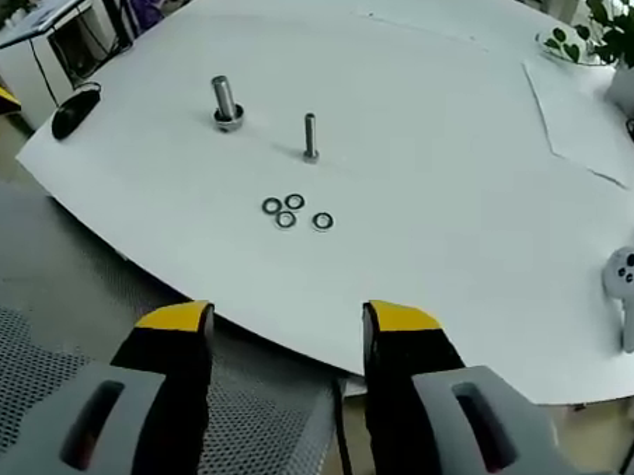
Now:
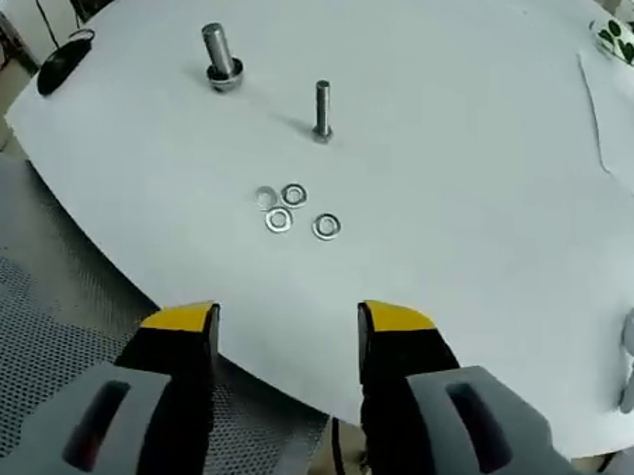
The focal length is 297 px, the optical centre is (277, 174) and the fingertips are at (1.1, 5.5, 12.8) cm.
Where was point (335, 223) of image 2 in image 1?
[329, 218]
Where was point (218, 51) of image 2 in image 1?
[224, 98]
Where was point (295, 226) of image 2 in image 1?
[297, 224]
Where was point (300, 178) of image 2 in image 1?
[298, 190]
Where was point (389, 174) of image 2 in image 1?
[367, 180]
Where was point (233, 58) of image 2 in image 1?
[235, 104]
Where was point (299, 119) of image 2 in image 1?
[292, 147]
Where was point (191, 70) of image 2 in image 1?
[198, 114]
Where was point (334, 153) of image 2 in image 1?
[324, 170]
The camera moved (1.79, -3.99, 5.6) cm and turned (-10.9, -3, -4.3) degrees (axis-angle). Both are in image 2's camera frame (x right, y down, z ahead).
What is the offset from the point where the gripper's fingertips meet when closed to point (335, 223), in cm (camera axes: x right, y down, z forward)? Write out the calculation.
In image 1: (329, 218)
Lens distortion: small
With the camera's turn undone = (329, 218) rotated by (10.9, 3, 4.3) degrees = (343, 166)
Disparity in y = 166 - 223 = -57 px
Pixels from centre = 166 - 174 = -8 px
Depth = (focal length * move down - pixels from centre * move ahead) / disparity = (297 * (-3.99) - (-8) * 5.6) / (-57) = (-1185.03 - (-44.8)) / (-57) = -1140.23 / (-57) = 20.0 cm
Right of the camera = (x - centre x) * depth / focal length = (335 - 277) * 20.0 / 297 = 3.9 cm
Down from the camera = (y - centre y) * depth / focal length = (223 - 174) * 20.0 / 297 = 3.3 cm
From the fingertips = (right, down, depth) - fingertips = (3.9, 3.3, 20.0) - (1.1, 5.5, 12.8) = (2.8, -2.2, 7.2) cm
Between the fingers? no
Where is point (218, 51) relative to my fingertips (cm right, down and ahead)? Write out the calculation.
In image 1: (224, 98)
Lens distortion: too large to triangulate
Depth ≈ 23.8 cm
Right of the camera ≈ -5.2 cm
Down from the camera ≈ -10.7 cm
From the fingertips = (right, down, depth) - fingertips = (-5.2, -10.7, 23.8) - (1.1, 5.5, 12.8) = (-6.3, -16.2, 11.0) cm
Between the fingers? no
